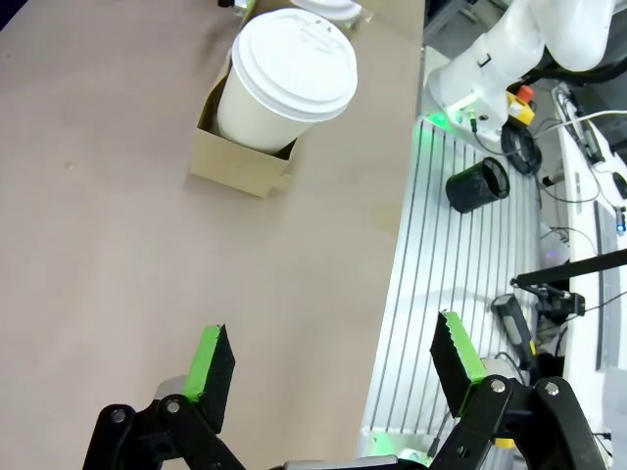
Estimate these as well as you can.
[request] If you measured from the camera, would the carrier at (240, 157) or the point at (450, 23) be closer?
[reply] The carrier at (240, 157)
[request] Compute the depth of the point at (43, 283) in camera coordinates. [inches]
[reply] About 10.7 inches
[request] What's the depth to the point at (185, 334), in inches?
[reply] About 12.4 inches
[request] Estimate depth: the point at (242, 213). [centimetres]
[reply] About 36.3 centimetres
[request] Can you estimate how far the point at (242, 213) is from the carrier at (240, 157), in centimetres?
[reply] About 8.3 centimetres
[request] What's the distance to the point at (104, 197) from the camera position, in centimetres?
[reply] About 31.3 centimetres
